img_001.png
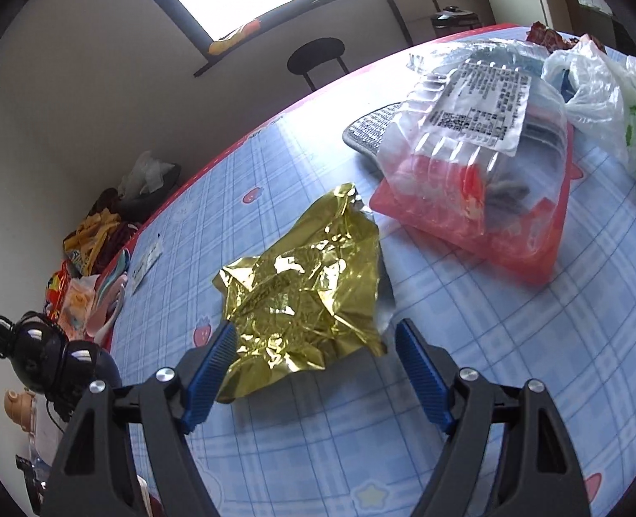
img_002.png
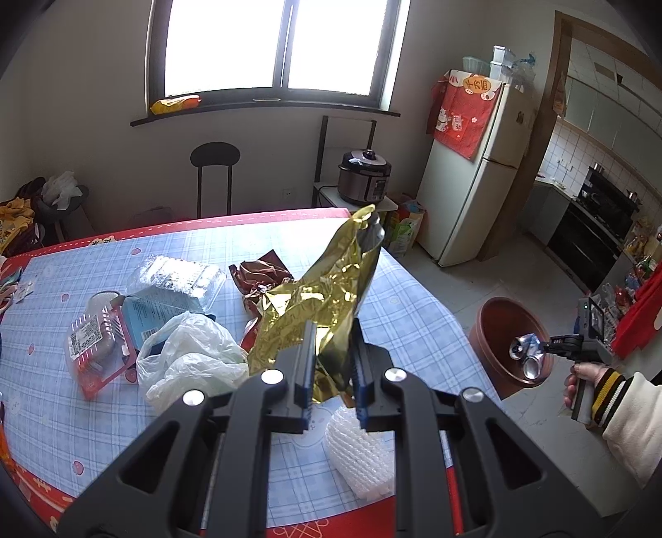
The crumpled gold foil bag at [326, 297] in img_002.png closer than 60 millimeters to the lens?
no

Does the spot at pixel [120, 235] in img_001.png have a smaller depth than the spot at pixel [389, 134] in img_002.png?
yes

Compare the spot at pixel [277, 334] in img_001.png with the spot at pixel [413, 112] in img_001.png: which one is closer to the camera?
the spot at pixel [413, 112] in img_001.png

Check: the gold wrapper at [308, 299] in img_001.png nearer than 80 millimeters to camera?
no

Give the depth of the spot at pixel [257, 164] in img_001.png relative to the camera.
327 millimeters

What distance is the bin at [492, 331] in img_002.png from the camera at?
600 millimeters

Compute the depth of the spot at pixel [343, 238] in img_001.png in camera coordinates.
150 millimeters

